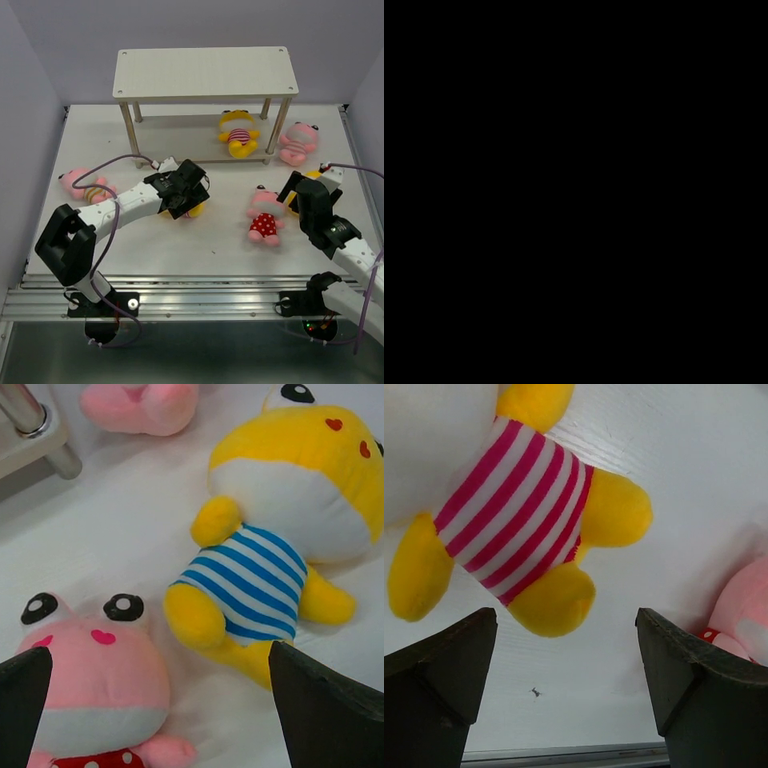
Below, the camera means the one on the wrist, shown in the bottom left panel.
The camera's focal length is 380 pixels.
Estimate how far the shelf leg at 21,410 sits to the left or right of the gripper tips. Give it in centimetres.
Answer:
Maybe 9.8 centimetres left.
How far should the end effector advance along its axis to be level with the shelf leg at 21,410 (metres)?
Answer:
I'd say 0.191 metres.
